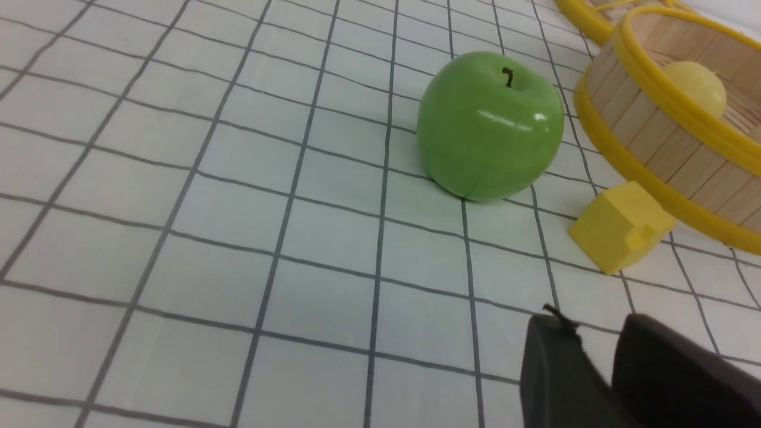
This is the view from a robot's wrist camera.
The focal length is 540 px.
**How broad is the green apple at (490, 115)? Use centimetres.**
Probably around 7.6 cm.

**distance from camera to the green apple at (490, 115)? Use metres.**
The camera is 0.263 m from the green apple at (490, 115).

